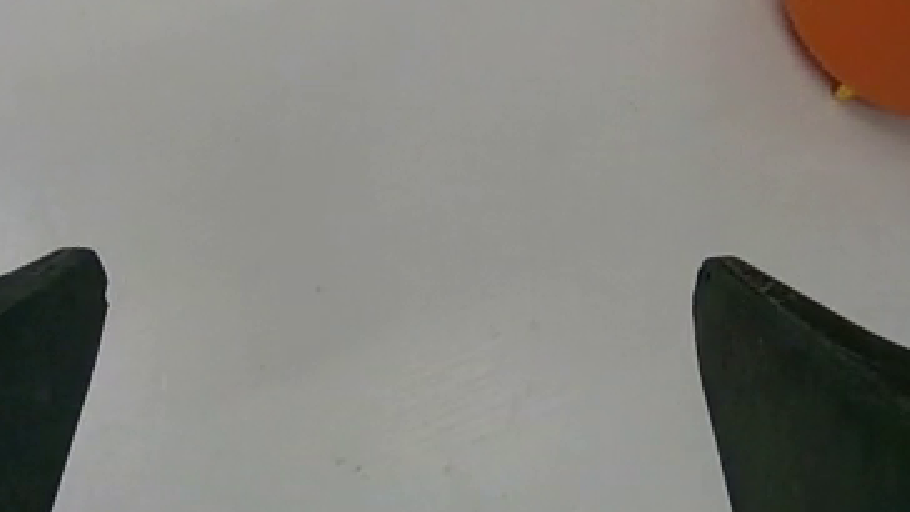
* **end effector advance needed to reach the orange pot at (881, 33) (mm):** 257
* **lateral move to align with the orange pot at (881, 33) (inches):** right 8.5
